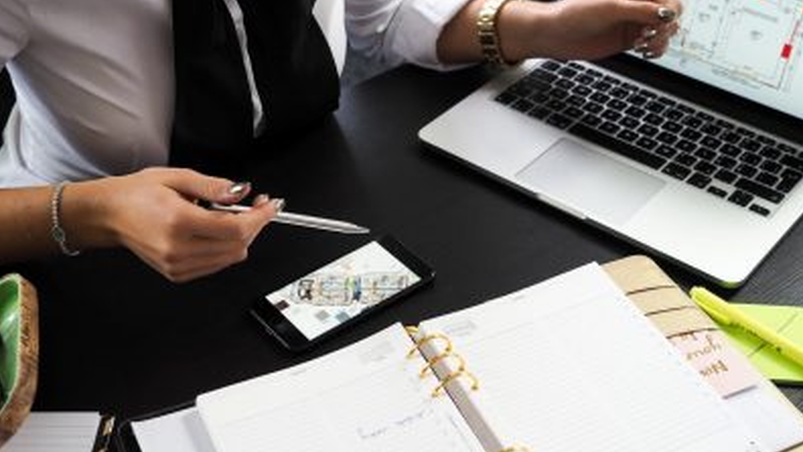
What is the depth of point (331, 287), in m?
0.834
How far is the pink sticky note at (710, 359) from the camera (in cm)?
75.5
